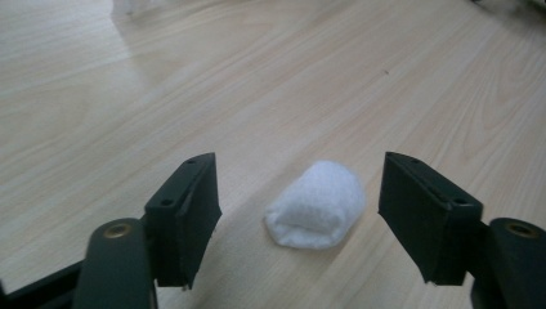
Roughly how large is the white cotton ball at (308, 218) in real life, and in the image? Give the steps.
Actual span ≈ 4.9 cm
Edge pixels: (282, 245), (353, 174)
Span in the image = √((353 − 282)² + (245 − 174)²) = 100 px
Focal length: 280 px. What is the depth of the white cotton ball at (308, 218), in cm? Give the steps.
Distance from the camera = focal length × actual span ÷ span in the image = 280 × 4.9 ÷ 100 = 13.7 cm
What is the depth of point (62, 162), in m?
0.132
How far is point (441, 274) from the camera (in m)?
0.072
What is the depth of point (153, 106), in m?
0.158
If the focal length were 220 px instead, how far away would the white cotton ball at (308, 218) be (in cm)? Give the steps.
Distance from the camera = focal length × actual span ÷ span in the image = 220 × 4.9 ÷ 100 = 10.8 cm
